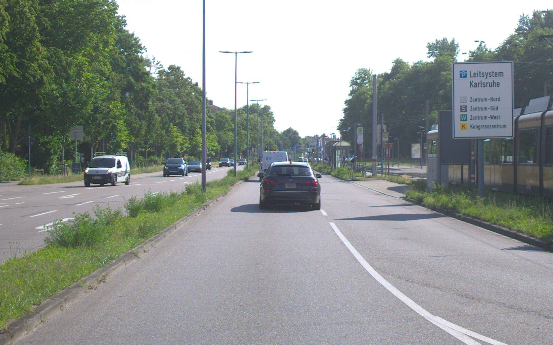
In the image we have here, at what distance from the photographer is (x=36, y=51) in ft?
197

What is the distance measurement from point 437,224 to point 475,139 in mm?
13567

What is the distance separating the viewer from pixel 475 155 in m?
36.6

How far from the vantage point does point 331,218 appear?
2568cm

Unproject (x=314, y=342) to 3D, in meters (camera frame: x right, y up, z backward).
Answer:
(0.33, -1.44, -8.21)

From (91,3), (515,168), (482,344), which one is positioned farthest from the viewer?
(91,3)

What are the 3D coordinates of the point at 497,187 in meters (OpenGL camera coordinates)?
(7.48, -0.62, -33.10)

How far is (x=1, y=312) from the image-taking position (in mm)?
8526

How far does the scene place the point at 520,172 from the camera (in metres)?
35.4

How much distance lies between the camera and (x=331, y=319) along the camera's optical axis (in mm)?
9414

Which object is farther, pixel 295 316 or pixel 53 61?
pixel 53 61

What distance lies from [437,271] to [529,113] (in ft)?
74.9

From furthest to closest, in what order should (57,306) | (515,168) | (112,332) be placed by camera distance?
(515,168), (57,306), (112,332)

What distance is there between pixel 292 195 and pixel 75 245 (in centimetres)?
1389

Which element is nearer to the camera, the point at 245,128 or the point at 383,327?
the point at 383,327

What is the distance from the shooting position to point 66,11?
7068 cm

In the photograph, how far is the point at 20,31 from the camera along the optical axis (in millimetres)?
59302

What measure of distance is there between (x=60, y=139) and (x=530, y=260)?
216 ft

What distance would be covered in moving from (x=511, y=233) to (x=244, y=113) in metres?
47.2

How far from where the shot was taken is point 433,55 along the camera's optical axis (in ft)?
101

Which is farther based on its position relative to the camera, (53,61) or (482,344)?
(53,61)

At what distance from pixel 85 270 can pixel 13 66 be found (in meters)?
48.3

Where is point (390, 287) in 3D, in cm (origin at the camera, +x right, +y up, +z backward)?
(138, -141, -1181)
